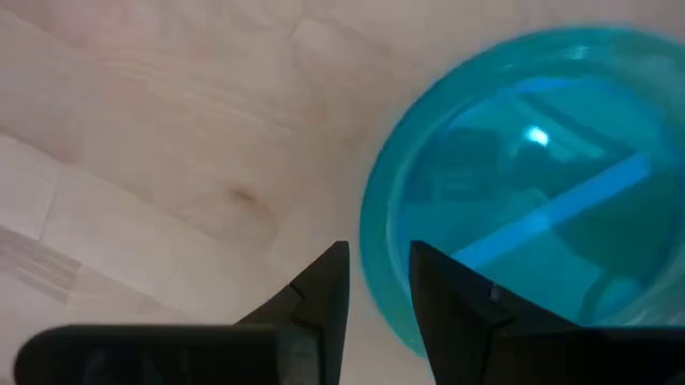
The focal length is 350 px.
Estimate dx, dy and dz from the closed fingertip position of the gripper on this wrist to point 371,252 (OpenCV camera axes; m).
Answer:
(0.002, 0.008, 0.045)

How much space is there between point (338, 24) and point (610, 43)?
97 millimetres

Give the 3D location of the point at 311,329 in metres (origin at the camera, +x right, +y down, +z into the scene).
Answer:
(-0.005, 0.022, 0.055)

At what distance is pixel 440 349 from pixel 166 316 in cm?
14.9

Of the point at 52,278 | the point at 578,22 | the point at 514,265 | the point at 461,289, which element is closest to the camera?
the point at 461,289

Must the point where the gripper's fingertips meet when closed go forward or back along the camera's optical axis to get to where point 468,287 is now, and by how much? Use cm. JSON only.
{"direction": "back", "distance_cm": 3.7}

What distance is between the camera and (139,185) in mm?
153

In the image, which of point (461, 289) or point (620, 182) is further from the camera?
point (620, 182)

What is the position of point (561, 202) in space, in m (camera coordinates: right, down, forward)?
(0.089, 0.004, 0.140)

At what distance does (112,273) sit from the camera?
16.8cm

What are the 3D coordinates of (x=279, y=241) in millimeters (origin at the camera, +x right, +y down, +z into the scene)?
(-29, 22, 158)

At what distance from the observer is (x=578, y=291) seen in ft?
0.492

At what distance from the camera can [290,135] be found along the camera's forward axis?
5.62 inches

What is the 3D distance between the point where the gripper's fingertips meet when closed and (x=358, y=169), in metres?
0.047

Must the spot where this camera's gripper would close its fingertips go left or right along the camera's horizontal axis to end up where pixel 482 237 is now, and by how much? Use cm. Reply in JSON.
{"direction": "right", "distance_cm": 4.8}

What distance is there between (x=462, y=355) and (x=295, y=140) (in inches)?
4.03

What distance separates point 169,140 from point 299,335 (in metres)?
0.131

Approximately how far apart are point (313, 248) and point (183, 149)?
0.071 metres

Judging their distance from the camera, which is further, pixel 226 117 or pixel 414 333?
pixel 414 333

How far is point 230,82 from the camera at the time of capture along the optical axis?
0.138m

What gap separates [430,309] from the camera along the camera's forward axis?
0.085 m

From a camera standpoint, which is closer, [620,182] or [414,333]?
[620,182]

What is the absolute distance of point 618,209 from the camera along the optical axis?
0.457ft

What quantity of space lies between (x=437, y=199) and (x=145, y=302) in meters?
0.151

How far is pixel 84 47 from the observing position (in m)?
0.136

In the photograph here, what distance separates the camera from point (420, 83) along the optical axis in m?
0.134

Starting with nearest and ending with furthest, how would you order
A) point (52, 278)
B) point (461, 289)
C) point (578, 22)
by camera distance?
point (461, 289)
point (578, 22)
point (52, 278)
